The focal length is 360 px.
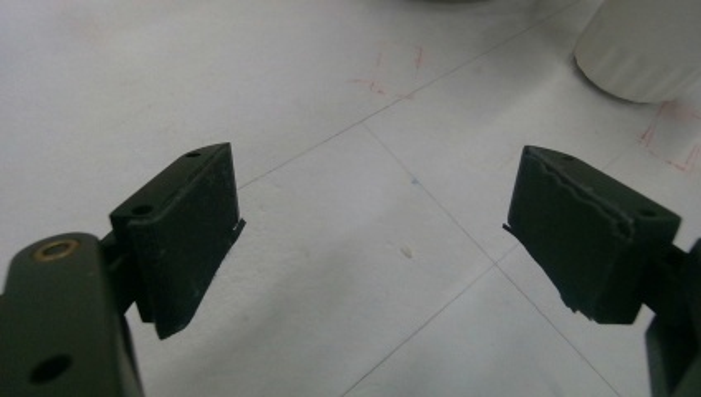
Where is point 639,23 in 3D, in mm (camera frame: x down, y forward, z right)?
(-82, 167, 135)

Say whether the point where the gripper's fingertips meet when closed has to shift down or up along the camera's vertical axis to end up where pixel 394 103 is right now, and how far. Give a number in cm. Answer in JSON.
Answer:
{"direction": "up", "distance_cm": 4.5}

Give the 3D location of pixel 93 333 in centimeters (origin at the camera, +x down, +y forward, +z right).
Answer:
(1.8, 4.9, -3.5)

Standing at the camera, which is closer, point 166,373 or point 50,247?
point 50,247

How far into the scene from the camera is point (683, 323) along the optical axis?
6.1 cm

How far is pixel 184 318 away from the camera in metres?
0.08

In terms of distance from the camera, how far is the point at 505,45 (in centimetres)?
21.7

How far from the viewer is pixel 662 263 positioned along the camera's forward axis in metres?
0.07

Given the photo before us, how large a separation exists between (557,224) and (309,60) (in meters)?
0.16

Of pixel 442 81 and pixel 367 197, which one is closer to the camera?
pixel 367 197

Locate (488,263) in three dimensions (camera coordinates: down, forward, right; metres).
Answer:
(0.027, 0.148, 0.057)

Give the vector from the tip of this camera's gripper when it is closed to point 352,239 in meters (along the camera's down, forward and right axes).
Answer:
(0.021, 0.042, -0.004)

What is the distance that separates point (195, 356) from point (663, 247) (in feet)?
0.44

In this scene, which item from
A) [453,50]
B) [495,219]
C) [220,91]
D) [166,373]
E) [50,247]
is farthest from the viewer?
[453,50]

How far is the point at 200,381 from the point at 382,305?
6.8 centimetres

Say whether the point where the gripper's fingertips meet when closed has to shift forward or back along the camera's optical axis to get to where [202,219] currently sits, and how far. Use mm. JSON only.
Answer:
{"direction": "back", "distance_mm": 25}

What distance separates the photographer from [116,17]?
0.683 feet

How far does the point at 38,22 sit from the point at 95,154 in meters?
0.11

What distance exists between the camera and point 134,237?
0.218 feet

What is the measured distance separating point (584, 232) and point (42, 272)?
0.10 metres

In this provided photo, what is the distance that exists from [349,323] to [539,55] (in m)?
0.19

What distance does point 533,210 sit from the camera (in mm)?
92

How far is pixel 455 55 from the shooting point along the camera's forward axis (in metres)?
0.21

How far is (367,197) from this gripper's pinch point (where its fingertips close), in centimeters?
5.3

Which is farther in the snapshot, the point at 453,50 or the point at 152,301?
the point at 453,50

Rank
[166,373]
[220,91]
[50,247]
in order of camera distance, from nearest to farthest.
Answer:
[50,247]
[166,373]
[220,91]

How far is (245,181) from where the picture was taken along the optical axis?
161 millimetres
